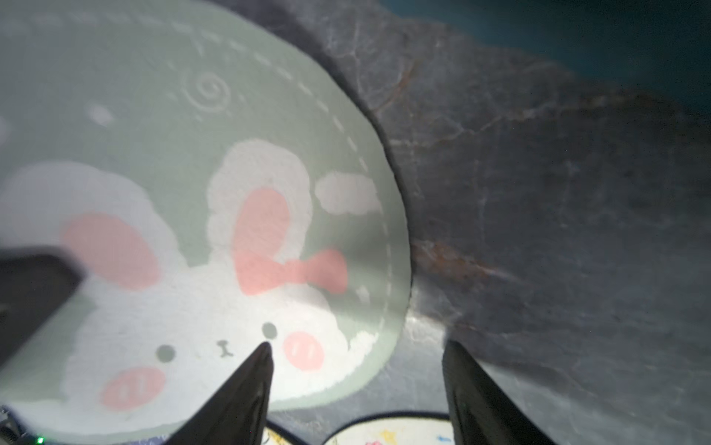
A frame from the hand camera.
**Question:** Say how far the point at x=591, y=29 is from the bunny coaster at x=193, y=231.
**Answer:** ~138 millimeters

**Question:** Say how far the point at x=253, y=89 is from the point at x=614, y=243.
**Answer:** ~119 millimeters

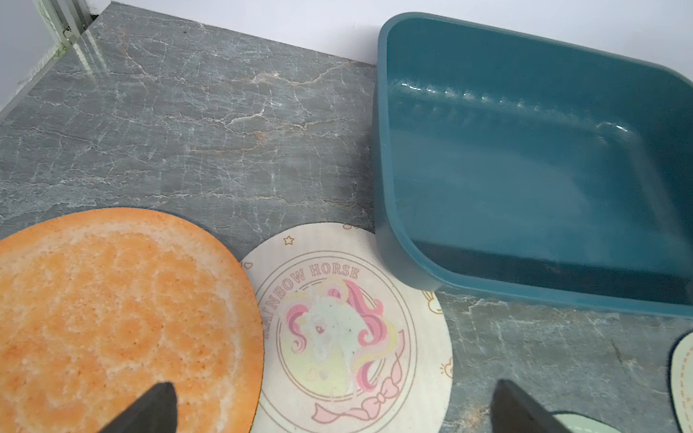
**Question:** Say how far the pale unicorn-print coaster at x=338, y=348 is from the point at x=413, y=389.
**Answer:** ~58 millimeters

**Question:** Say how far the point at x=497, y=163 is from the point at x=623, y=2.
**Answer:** ~197 millimeters

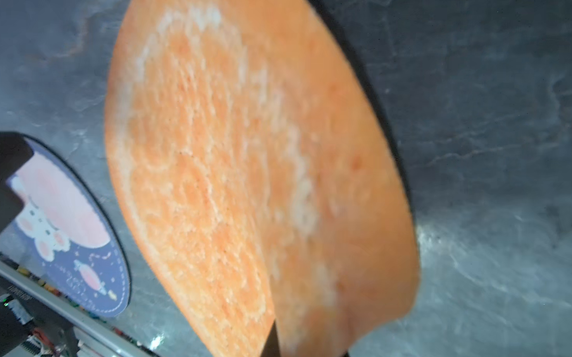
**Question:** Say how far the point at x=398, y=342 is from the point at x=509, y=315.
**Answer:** ~52 millimeters

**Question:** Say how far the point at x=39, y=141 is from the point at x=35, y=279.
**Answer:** ~248 millimeters

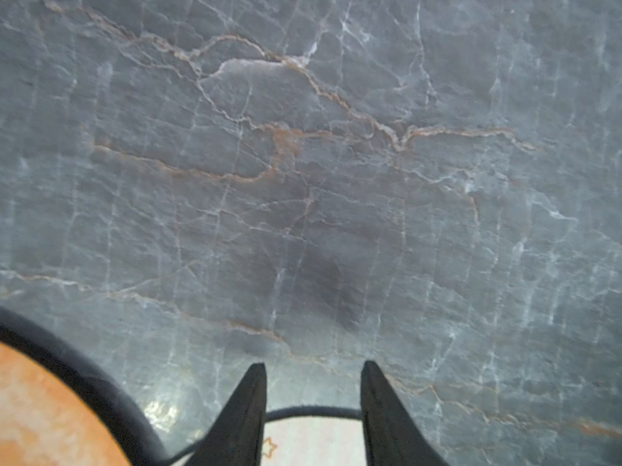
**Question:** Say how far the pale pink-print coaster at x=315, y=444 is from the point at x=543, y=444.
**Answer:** ~111 millimeters

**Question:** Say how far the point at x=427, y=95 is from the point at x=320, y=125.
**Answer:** ~46 millimeters

